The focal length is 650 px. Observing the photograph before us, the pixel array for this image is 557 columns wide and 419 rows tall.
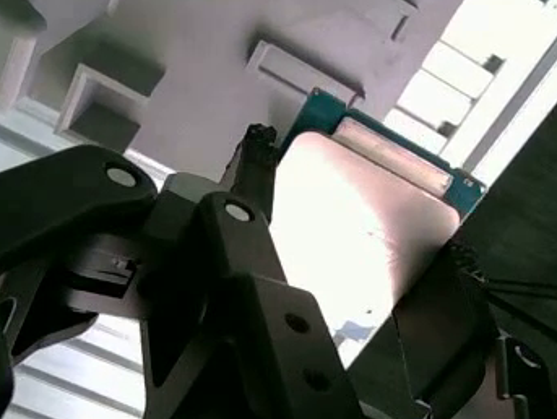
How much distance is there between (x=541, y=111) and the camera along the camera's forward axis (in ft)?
1.095

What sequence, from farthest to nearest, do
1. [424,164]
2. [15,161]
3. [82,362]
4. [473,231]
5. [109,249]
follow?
[473,231] → [82,362] → [15,161] → [424,164] → [109,249]

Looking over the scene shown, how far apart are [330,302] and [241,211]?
0.051 m

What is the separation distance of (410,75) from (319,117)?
202 mm

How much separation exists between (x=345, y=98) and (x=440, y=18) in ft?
0.189

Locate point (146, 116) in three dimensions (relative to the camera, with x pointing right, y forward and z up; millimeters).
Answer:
(-67, 340, 48)

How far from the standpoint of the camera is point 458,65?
1.072 feet

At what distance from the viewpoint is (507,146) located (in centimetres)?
34.4

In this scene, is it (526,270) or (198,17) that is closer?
(198,17)

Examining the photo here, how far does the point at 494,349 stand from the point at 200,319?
56mm

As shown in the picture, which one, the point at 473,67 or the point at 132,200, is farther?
the point at 473,67

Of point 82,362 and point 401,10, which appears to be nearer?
point 401,10

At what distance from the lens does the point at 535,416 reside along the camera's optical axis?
92mm

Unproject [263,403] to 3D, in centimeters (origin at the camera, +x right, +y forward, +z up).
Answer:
(-0.2, 7.4, -2.3)

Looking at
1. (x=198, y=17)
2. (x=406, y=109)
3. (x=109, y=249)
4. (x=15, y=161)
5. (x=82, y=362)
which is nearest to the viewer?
(x=109, y=249)

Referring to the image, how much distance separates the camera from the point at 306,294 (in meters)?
0.092

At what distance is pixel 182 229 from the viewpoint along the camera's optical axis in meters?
0.108

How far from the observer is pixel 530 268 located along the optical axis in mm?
1336

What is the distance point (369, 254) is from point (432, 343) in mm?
25

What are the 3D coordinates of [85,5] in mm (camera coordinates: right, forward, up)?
(-77, 268, 81)

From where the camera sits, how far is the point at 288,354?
0.255ft

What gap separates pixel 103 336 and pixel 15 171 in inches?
13.57

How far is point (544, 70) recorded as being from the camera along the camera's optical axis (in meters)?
0.325
